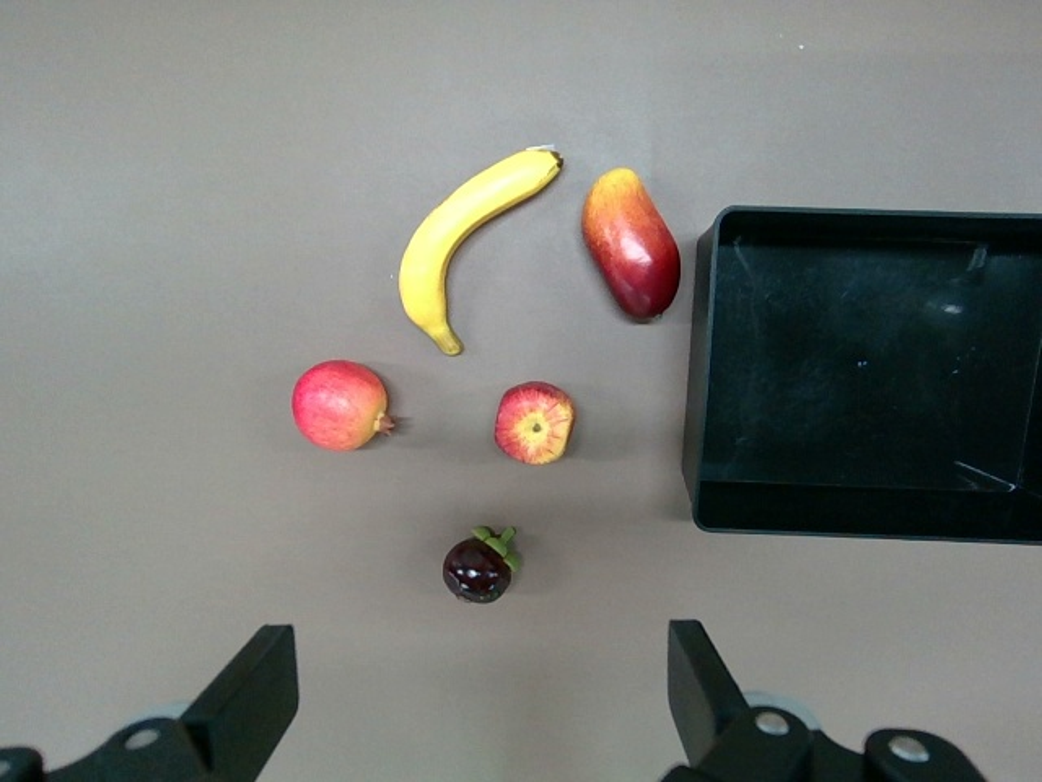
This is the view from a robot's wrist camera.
the red fruit located at (337, 398) width (real): 8 centimeters
